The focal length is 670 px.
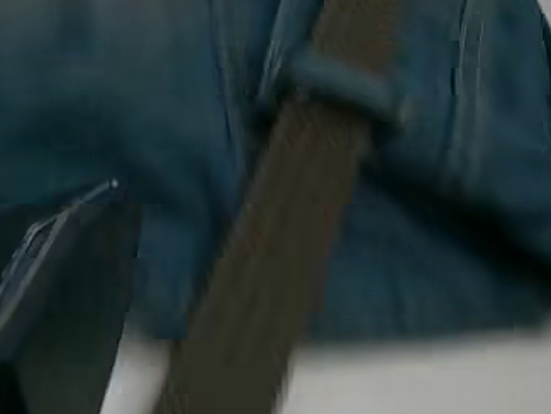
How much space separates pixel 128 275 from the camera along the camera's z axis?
0.314 ft

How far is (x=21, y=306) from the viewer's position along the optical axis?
0.064 metres

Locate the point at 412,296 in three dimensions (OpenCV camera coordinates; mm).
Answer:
(41, 27, 199)

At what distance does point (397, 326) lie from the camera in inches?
7.77

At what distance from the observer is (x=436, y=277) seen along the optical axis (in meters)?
0.204

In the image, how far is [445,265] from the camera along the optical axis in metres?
0.207

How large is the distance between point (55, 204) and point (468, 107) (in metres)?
0.184

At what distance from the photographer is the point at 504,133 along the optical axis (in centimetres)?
23.1

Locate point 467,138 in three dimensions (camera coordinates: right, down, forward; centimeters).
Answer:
(6.6, -2.4, 22.4)

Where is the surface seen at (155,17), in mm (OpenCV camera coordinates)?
(-40, -63, 221)

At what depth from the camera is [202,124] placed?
8.02 inches

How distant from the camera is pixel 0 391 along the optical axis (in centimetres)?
6.1

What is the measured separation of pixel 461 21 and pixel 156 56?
0.405 ft

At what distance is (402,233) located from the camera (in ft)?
0.683
